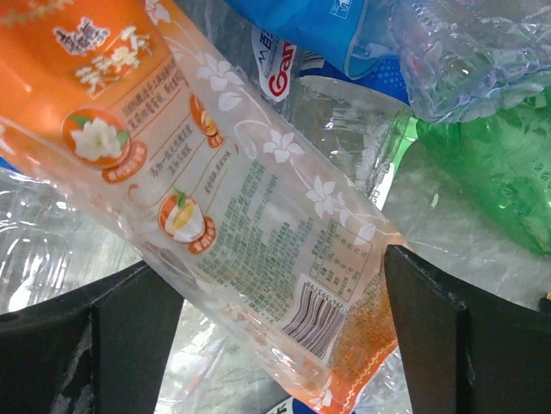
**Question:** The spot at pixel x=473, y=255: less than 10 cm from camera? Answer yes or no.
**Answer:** No.

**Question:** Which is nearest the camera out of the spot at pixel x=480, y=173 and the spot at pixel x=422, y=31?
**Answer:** The spot at pixel x=422, y=31.

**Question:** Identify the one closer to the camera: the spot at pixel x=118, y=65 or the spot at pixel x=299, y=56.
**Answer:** The spot at pixel x=118, y=65.

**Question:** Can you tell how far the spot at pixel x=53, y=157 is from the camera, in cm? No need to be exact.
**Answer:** Around 8 cm.

